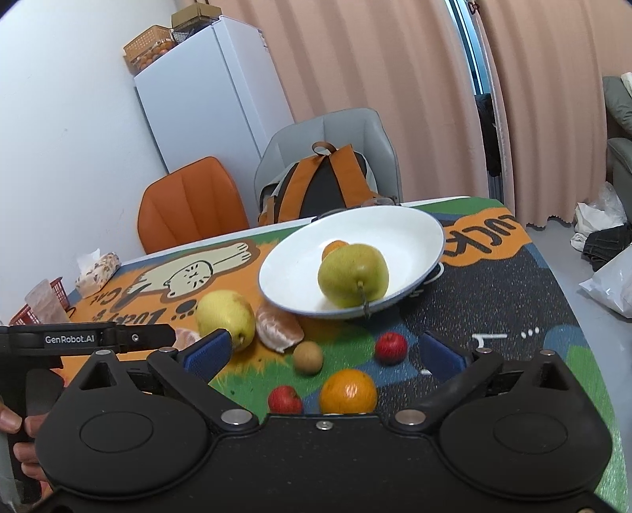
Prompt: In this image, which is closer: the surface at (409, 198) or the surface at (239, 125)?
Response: The surface at (239, 125).

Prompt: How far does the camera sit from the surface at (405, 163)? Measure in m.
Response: 1.431 m.

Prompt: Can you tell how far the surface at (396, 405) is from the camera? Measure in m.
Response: 0.183 m.

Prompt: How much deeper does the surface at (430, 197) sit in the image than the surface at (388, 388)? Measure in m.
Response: 1.276 m.

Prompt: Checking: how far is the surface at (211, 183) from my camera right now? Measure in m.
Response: 1.110 m.

